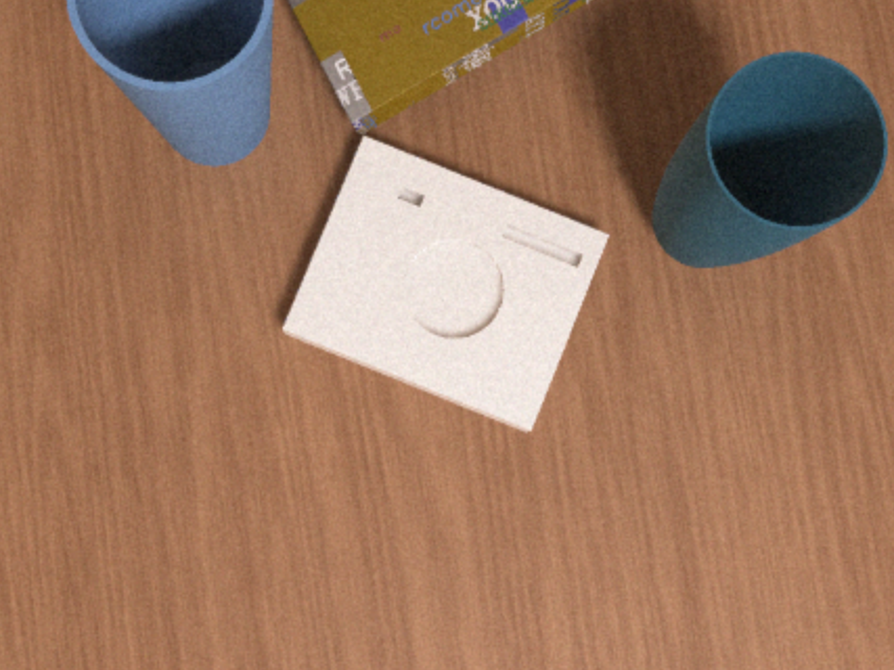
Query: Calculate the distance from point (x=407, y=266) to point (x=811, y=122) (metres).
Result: 0.166
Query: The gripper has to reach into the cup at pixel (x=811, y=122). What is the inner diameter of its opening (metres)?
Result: 0.061
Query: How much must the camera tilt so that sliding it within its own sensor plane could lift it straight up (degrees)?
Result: 79
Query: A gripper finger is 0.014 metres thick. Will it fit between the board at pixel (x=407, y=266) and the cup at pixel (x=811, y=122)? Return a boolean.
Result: True
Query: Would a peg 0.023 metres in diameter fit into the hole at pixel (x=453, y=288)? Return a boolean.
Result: True
